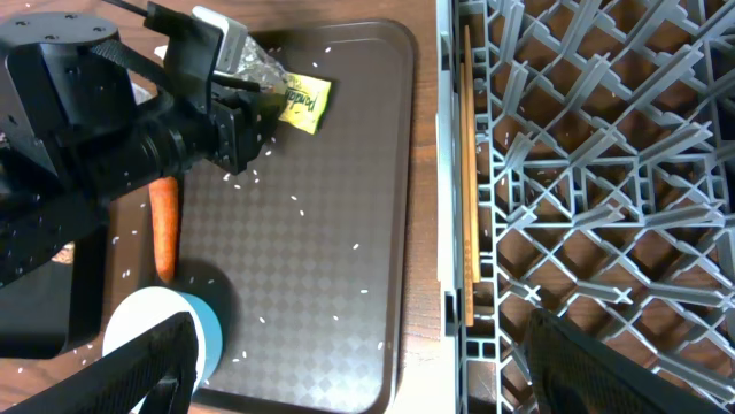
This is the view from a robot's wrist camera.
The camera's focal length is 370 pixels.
From the jaws, how far left or right is the grey dishwasher rack at pixel (574, 173)?
Answer: right 18.1cm
From the wrist camera's point of view, how high or low is the yellow-green foil wrapper at pixel (301, 102) relative to the gripper's aim?
Answer: up 0.5cm
In this wrist-cam shot, is the orange carrot at pixel (164, 228) right of the fingers? Answer yes or no.
Answer: no
Is the yellow-green foil wrapper at pixel (301, 102) leftward or rightward of the gripper?
Answer: left
how much further forward from the gripper tips to the orange carrot at pixel (164, 228)
Answer: 28.8cm
